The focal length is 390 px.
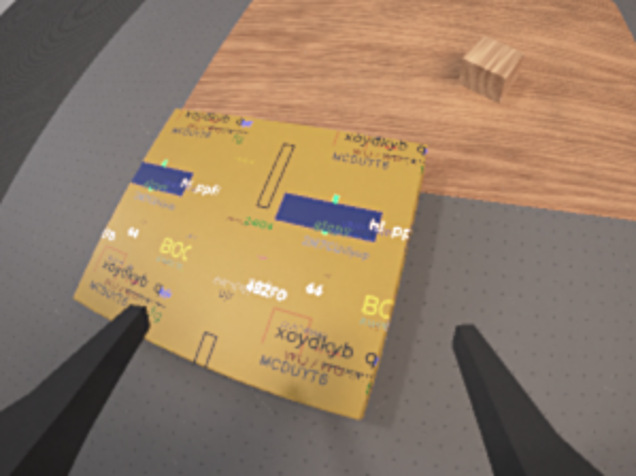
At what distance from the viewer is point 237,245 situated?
21.0 cm

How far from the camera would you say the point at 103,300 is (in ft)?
0.68

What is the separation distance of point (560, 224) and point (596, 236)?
2.8cm

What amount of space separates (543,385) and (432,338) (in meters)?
0.07

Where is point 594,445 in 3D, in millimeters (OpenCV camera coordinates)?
(151, 125, 158)

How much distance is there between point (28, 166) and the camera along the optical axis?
0.32 metres

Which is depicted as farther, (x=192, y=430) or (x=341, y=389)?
(x=192, y=430)

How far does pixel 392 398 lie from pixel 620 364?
0.14m

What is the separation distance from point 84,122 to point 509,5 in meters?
0.46

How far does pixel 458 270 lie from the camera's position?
0.22m

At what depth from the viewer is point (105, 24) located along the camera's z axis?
6.098 feet

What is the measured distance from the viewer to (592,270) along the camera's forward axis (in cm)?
19.9

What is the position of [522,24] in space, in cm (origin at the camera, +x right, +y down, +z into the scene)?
(20.1, -20.4, 29.8)

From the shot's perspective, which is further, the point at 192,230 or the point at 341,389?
the point at 192,230

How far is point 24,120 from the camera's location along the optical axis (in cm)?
159.3

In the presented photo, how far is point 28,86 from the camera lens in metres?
1.75
